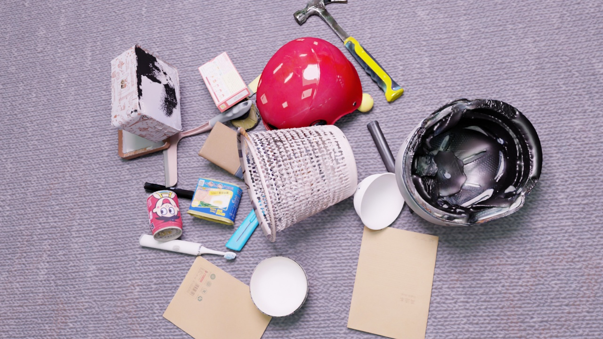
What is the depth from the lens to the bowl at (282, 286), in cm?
86.3
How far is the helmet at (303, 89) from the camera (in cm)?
91.9
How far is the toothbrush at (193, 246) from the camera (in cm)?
93.6
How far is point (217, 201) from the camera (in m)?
0.91
